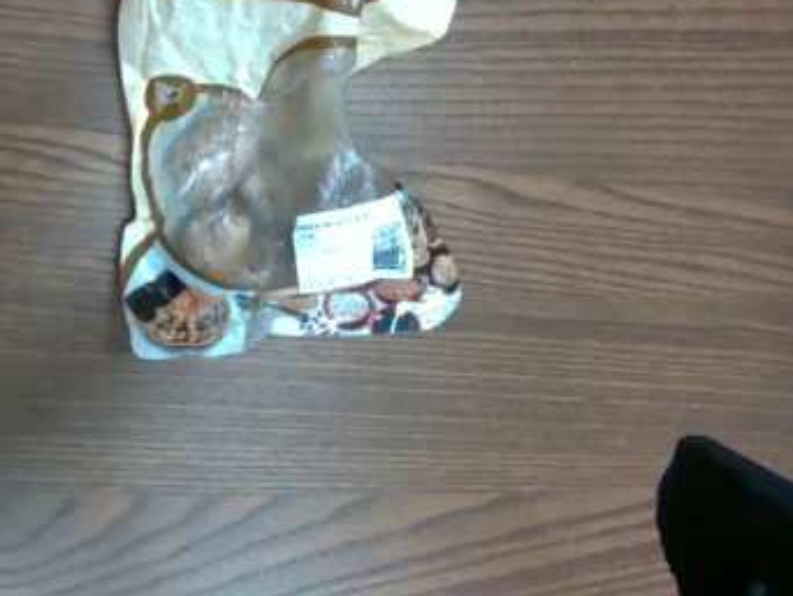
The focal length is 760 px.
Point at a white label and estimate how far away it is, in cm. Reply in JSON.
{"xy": [351, 242], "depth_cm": 30.6}
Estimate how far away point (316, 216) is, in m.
0.31
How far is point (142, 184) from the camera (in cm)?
32.9
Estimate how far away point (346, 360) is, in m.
0.36
